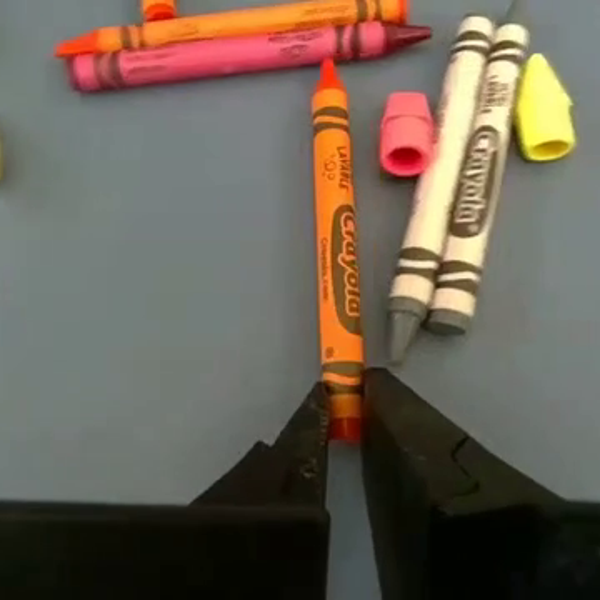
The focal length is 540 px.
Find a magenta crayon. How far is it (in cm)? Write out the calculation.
Pixel: (220, 57)
Edge pixels: (70, 75), (431, 33)
Apparent size = sqrt((431 - 70)^2 + (75 - 33)^2) = 363 px
Real size ≈ 8.8 cm
Depth = focal length * real size / apparent size = 540 * 8.8 / 363 = 13.1 cm
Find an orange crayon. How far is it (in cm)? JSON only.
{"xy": [335, 184], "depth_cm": 11.6}
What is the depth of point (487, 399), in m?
0.11
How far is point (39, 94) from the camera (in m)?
0.14
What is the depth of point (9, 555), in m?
0.04
